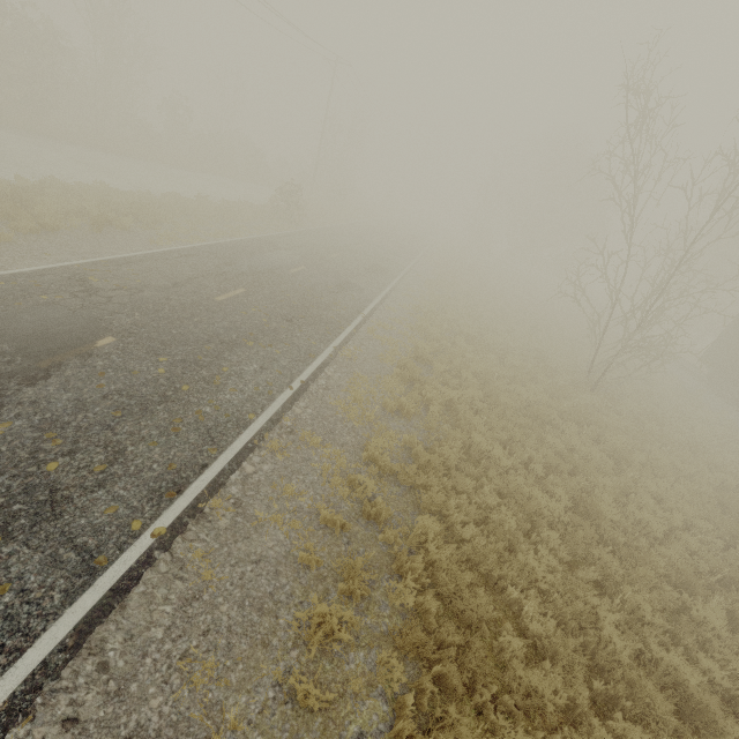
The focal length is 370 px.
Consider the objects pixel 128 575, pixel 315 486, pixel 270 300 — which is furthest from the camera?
pixel 270 300

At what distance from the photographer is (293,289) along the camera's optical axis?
1383 centimetres

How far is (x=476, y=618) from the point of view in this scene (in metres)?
5.34

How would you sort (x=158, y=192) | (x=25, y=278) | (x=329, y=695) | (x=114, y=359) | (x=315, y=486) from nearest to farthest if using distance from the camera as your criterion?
(x=329, y=695) < (x=315, y=486) < (x=114, y=359) < (x=25, y=278) < (x=158, y=192)

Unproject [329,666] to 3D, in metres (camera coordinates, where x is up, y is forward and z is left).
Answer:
(-3.49, 4.34, 0.47)

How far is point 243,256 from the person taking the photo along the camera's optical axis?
15125mm

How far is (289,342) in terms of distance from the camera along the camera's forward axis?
10.3m

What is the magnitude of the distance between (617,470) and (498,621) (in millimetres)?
7534

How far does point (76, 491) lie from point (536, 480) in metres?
9.29

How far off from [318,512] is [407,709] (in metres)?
2.76

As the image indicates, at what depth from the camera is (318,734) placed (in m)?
3.80

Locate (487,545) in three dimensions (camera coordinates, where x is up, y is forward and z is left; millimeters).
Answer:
(-3051, 6402, -2051)

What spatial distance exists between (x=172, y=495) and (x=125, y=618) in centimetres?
154

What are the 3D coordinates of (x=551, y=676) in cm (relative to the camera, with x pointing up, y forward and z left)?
(-410, 494, -243)

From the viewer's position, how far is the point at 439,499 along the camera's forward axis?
22.0 ft

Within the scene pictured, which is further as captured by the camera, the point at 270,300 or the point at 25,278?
the point at 270,300

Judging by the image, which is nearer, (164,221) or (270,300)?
(270,300)

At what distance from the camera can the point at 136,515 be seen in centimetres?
489

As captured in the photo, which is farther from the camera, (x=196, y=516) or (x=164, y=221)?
(x=164, y=221)

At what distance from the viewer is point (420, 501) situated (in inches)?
282
